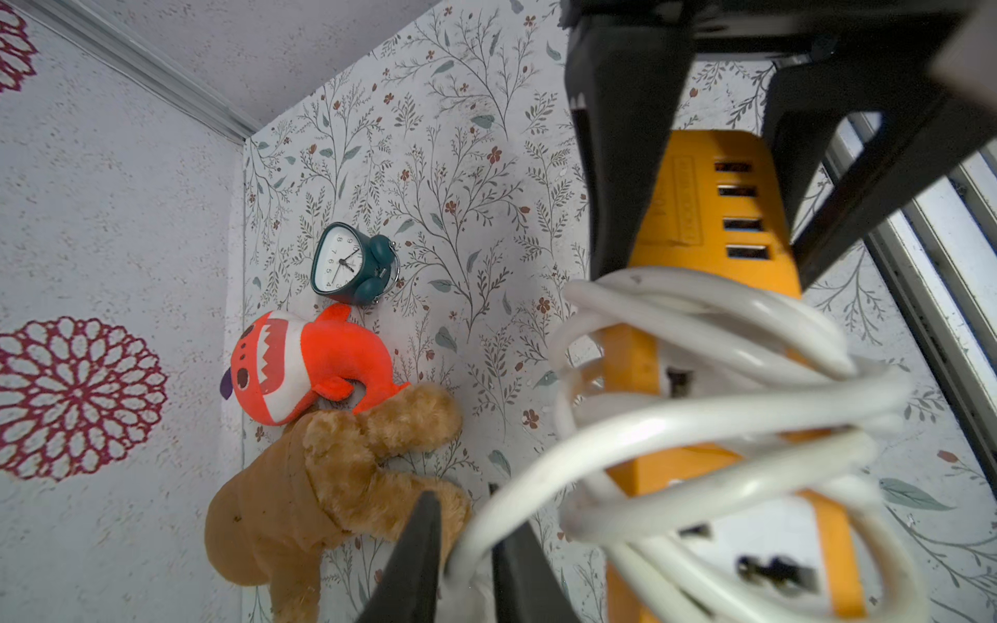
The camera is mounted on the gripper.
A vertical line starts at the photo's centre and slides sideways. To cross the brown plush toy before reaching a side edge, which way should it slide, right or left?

left

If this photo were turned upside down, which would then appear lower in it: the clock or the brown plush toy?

the clock

